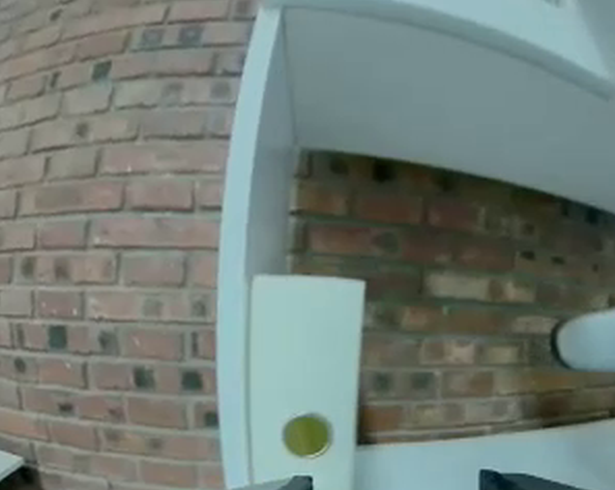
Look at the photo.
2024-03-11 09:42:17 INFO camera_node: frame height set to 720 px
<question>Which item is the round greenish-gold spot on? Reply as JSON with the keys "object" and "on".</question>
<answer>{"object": "round greenish-gold spot", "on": "white upright panel"}</answer>
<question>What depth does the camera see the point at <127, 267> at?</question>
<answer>50.1 cm</answer>
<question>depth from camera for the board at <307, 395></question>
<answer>17.8 cm</answer>
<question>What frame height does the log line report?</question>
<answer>The log line reports a frame height of 720 px.</answer>
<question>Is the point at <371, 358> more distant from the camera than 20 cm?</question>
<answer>yes</answer>
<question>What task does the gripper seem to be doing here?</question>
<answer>Possibly handling something at a white shelf; the exact task is unclear</answer>
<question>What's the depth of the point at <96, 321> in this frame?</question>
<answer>49.2 cm</answer>
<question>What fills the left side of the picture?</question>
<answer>A brick wall</answer>
